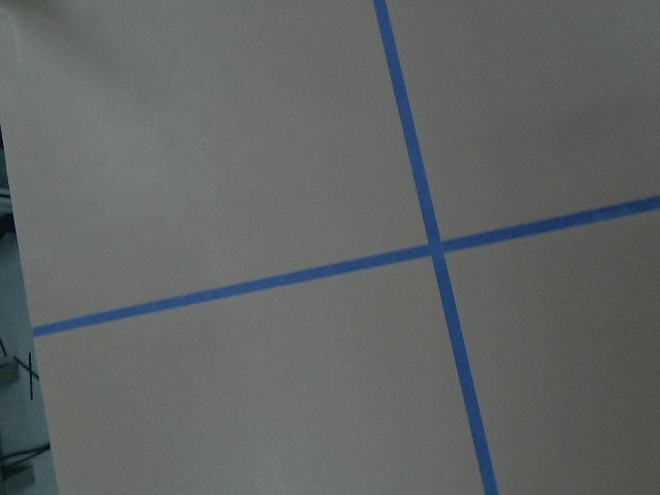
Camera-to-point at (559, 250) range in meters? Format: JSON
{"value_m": 0.357}
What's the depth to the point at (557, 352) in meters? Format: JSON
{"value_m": 0.355}
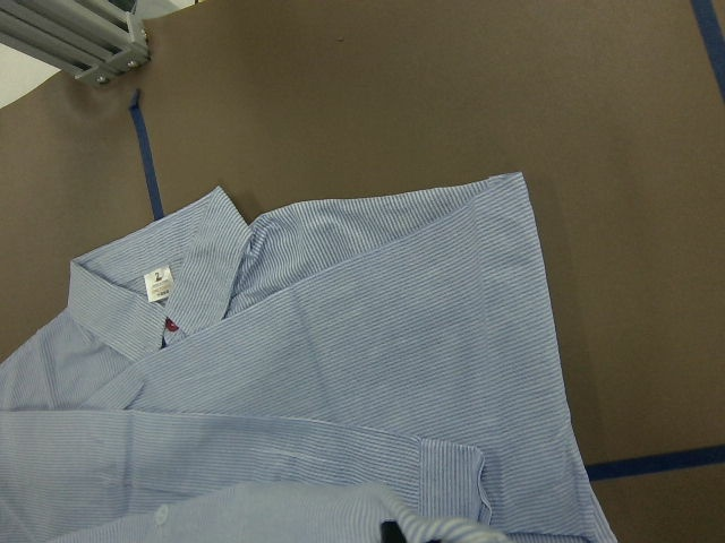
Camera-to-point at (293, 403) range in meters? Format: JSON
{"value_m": 0.376}
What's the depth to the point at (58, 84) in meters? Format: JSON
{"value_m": 0.463}
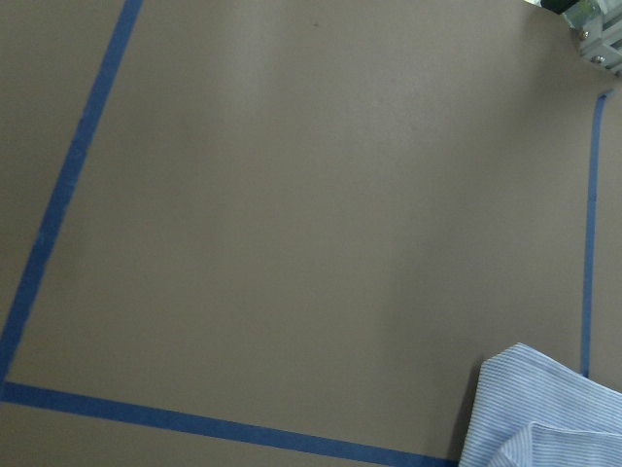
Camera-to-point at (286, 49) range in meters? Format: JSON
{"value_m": 0.323}
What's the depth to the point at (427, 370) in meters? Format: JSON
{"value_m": 0.314}
